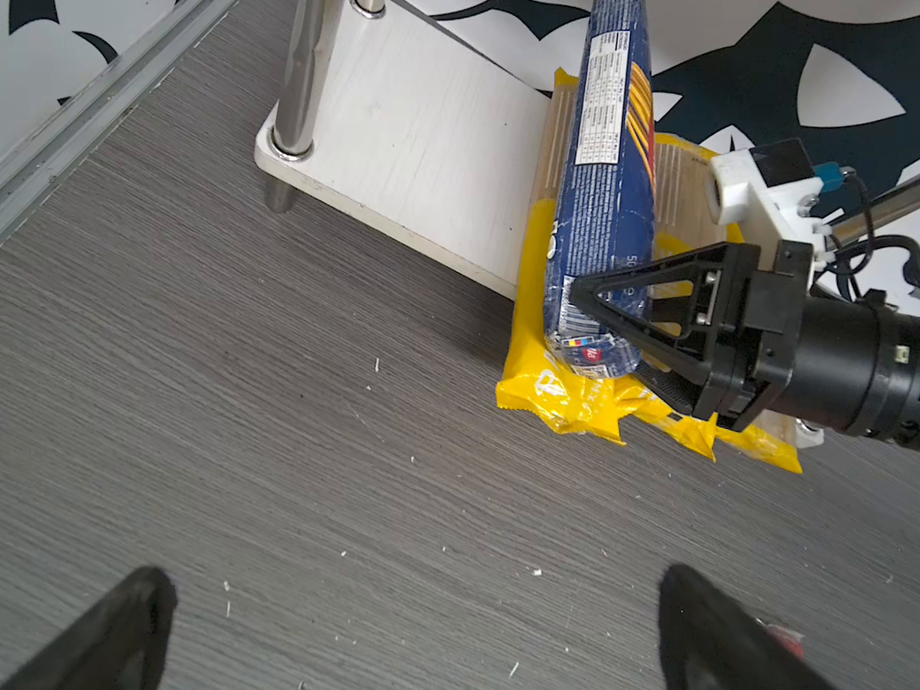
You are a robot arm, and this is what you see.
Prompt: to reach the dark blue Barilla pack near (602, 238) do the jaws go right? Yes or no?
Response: Yes.

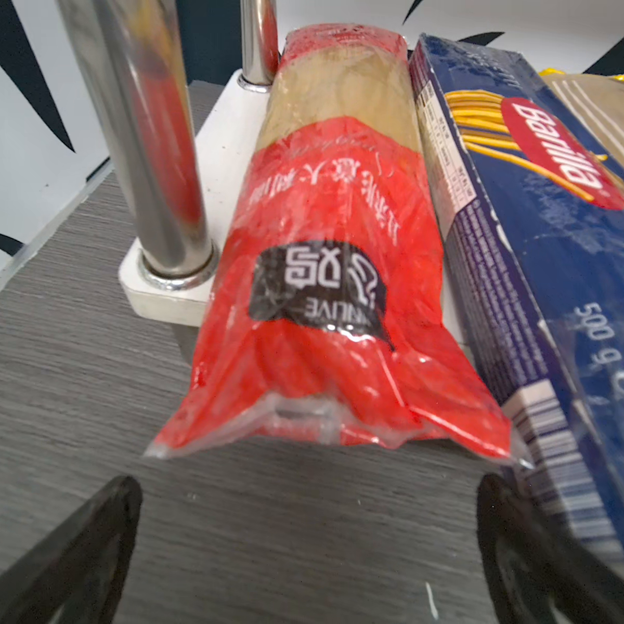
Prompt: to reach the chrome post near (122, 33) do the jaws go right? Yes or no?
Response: No.

